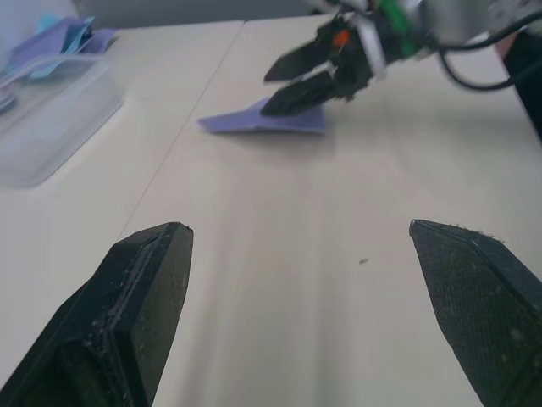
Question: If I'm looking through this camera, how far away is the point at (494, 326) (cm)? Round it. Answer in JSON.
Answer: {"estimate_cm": 6}

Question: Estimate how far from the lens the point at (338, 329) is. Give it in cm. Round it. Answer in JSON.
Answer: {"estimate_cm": 23}

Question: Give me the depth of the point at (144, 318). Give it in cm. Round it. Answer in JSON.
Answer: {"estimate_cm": 6}

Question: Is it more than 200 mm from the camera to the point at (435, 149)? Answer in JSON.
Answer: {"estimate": true}

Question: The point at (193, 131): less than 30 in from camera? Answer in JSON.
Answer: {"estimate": true}

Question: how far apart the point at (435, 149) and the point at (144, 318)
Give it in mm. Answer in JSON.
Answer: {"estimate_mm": 335}

